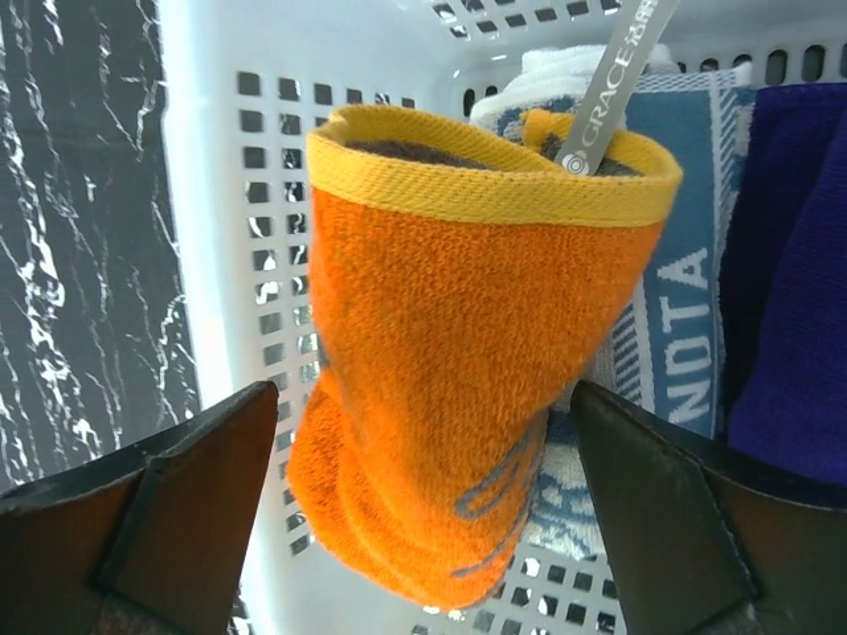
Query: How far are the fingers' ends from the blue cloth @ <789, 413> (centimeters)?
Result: roughly 9.5 centimeters
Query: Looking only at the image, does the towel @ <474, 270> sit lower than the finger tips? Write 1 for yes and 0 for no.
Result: 0
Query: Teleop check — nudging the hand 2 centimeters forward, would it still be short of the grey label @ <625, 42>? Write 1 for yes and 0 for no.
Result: 1
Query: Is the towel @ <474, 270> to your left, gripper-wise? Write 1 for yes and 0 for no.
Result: 0
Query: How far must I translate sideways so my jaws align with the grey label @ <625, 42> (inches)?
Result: right by 1.8 inches
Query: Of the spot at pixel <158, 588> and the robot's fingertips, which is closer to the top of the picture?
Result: the robot's fingertips
